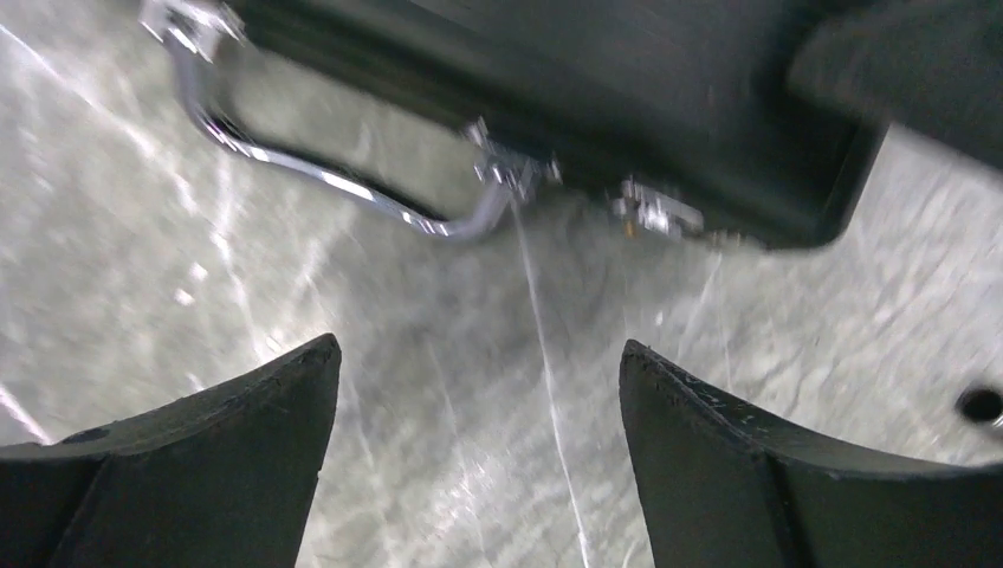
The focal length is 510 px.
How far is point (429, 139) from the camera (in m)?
0.188
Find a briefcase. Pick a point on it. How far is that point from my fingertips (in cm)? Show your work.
Where the fingertips would meet: pixel (479, 347), depth ≈ 14.9 cm
Briefcase: pixel (621, 101), depth ≈ 13.2 cm
Ahead = object depth − fingertip depth = 13.2 − 14.9 = -1.7 cm
Right of the fingertips ≈ 3.8 cm
Down from the fingertips ≈ -6.6 cm
Distance = √(ahead² + right² + down²) = √((-1.7)² + 3.8² + (-6.6)²) = 7.8 cm
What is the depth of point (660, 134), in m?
0.135
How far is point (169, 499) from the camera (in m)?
0.072
